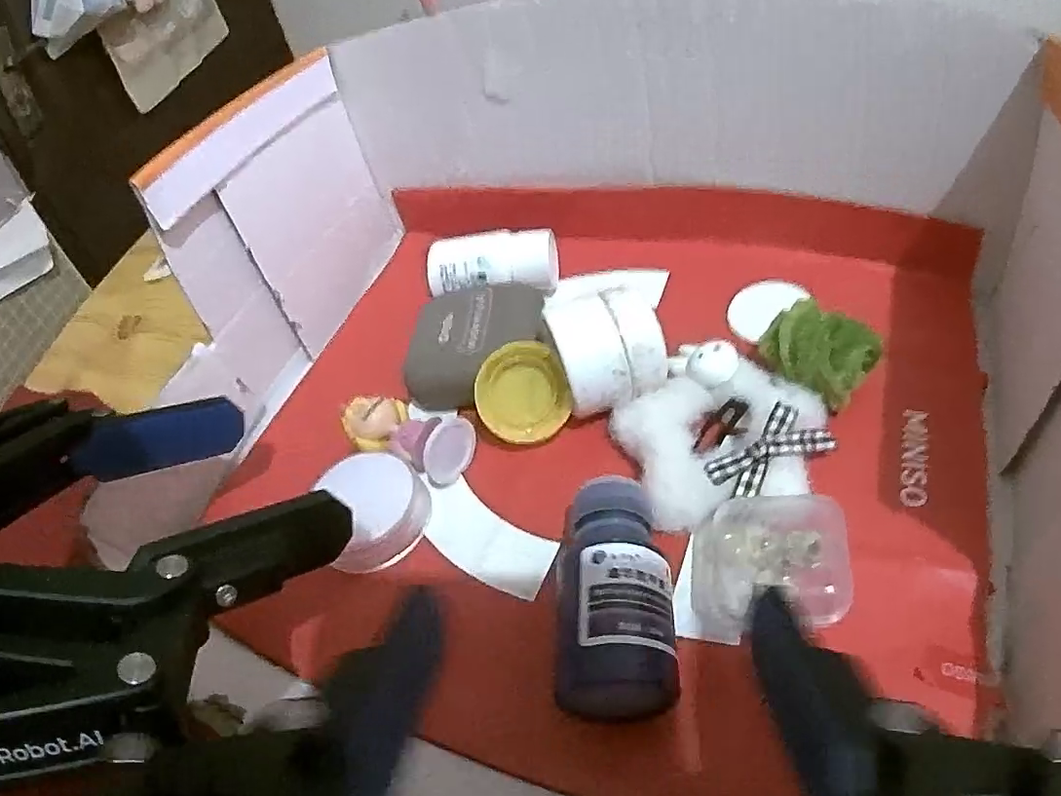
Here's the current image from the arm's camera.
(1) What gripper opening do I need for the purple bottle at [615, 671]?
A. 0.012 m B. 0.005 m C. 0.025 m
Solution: C
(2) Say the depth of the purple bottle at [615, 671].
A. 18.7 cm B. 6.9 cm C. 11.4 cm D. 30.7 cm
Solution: C
